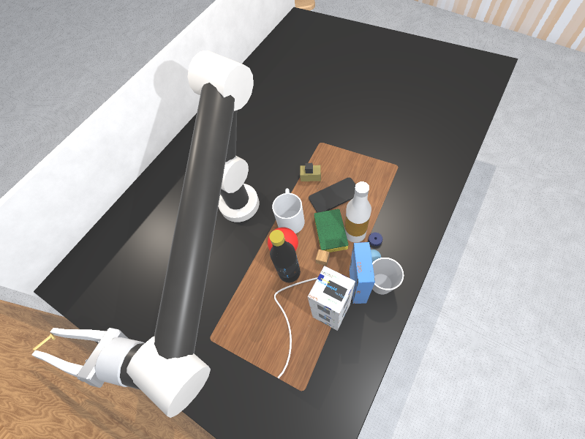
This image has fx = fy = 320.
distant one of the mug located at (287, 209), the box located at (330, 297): mug
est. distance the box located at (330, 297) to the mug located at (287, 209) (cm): 38.2
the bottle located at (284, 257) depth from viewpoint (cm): 71.7
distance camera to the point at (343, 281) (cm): 63.2
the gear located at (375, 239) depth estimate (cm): 87.2
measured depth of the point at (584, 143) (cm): 172.8
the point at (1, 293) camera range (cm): 168.0
